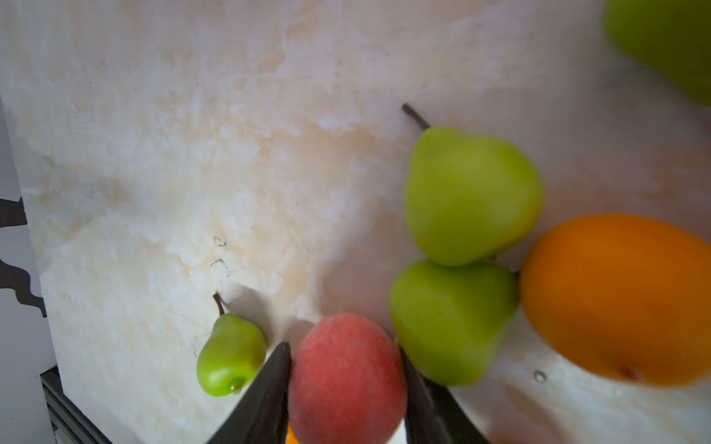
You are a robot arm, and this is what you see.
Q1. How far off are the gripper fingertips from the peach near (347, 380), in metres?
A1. 0.021 m

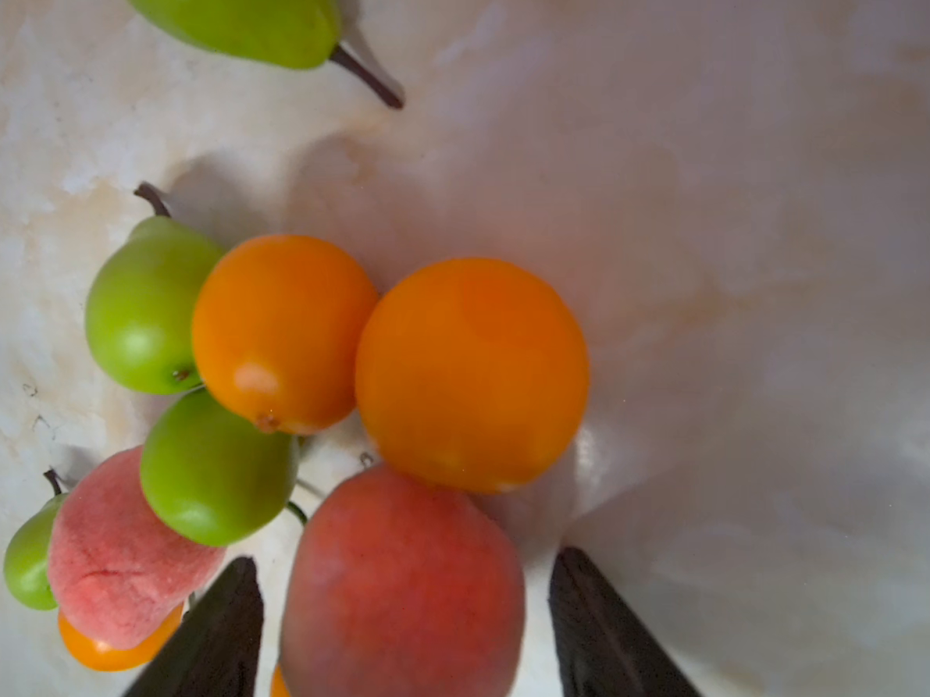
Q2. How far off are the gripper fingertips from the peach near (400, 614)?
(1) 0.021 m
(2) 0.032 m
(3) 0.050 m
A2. (1) 0.021 m

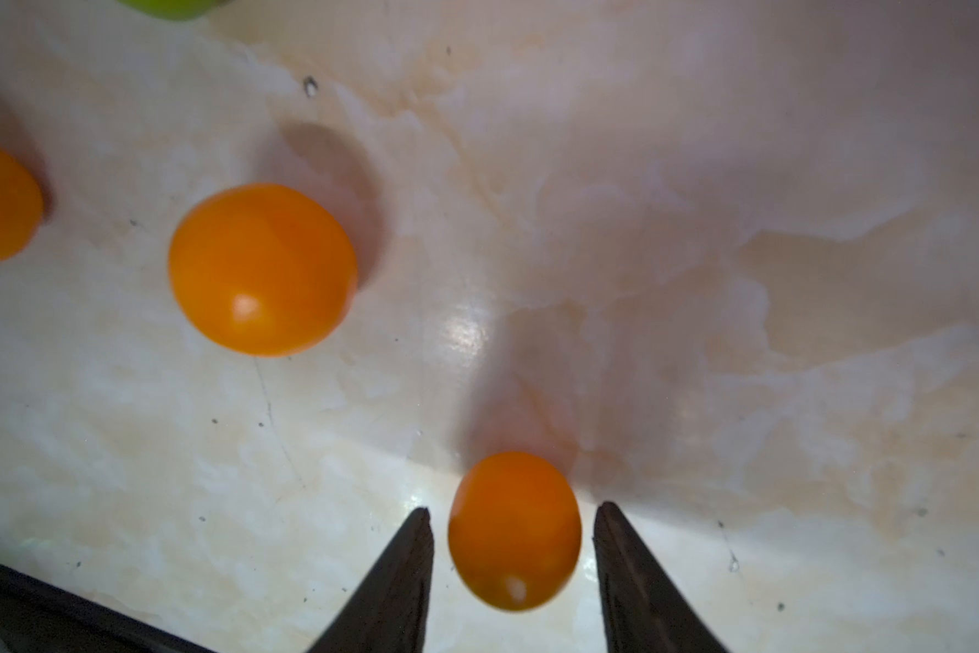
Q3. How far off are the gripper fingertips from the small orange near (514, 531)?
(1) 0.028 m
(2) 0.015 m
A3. (2) 0.015 m

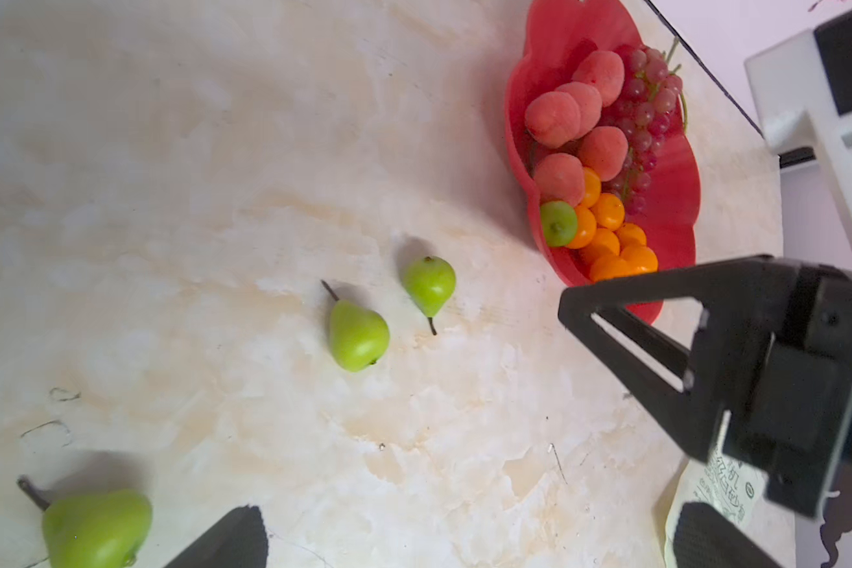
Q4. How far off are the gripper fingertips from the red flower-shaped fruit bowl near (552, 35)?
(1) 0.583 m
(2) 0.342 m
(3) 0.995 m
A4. (2) 0.342 m

